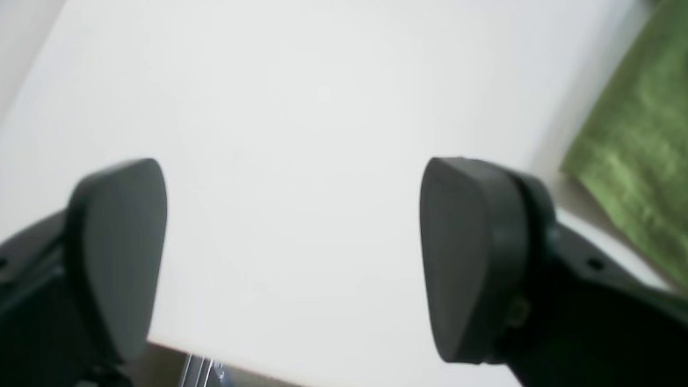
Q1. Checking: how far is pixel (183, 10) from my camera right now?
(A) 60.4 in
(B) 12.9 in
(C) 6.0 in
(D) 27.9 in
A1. B

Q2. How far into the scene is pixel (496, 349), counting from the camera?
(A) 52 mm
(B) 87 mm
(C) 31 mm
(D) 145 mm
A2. B

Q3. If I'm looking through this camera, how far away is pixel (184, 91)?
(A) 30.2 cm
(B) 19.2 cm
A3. A

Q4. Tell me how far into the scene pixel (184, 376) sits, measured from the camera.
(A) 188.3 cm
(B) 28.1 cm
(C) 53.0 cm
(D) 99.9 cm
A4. D

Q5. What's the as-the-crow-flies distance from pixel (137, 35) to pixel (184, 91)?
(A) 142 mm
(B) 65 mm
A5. B

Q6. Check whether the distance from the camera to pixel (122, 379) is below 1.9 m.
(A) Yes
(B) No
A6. A

